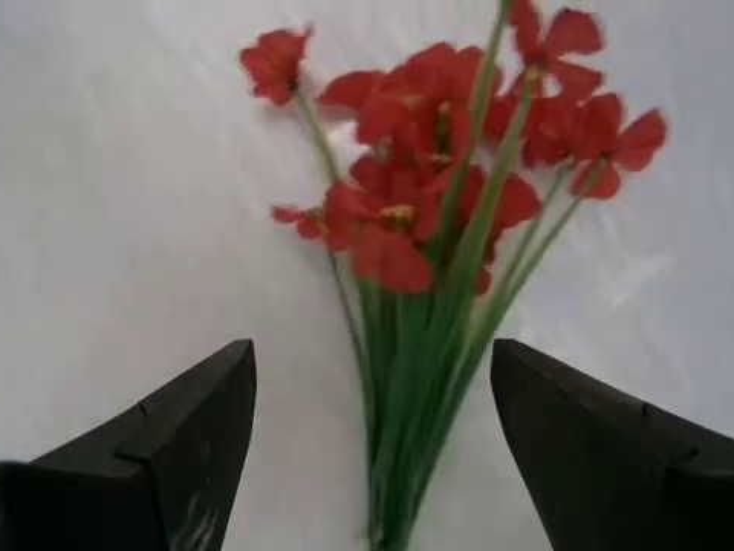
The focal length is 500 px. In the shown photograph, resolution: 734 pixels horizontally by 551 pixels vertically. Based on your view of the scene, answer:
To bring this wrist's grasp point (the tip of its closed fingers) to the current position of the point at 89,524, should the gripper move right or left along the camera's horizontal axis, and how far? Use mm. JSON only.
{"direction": "left", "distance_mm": 28}

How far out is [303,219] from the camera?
0.597 feet

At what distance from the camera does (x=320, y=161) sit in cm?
18.7

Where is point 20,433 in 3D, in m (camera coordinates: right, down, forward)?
(-0.133, 0.061, 0.179)

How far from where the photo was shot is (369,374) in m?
0.178

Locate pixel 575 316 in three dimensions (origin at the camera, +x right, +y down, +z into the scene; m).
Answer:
(0.075, 0.015, 0.185)

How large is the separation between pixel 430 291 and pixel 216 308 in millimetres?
79

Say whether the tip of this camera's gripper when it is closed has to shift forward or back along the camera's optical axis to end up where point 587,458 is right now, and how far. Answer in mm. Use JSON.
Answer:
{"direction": "back", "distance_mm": 34}

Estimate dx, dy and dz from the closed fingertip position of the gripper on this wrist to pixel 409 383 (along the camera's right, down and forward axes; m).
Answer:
(0.011, 0.018, 0.060)

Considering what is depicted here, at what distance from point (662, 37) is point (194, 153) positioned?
0.181 metres

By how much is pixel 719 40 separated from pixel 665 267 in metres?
0.087

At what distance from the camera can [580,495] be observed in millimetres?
77

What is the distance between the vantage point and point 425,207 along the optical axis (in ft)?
0.535

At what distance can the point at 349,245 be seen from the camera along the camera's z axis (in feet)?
0.572

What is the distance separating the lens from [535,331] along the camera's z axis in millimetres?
184

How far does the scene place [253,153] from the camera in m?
0.187

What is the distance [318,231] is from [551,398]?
11.3 centimetres

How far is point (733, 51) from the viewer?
0.629 feet

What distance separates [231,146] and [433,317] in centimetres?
10.0

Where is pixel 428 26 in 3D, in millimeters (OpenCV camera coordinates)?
(23, -95, 191)

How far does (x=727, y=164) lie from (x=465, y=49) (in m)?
0.104

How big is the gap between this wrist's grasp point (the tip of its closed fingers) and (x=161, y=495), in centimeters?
5.9
